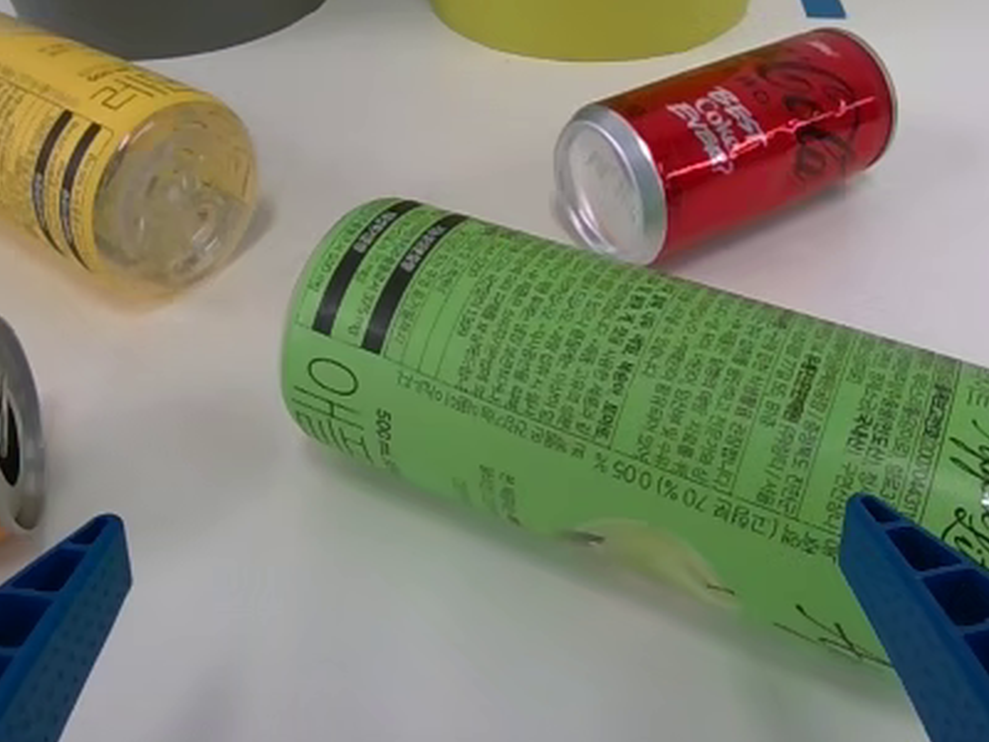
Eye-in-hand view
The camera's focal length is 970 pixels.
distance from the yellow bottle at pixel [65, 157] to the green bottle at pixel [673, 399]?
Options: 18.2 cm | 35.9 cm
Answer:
18.2 cm
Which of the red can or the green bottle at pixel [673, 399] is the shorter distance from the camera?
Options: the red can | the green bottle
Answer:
the green bottle
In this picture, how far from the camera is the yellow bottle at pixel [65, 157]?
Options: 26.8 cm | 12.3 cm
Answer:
26.8 cm
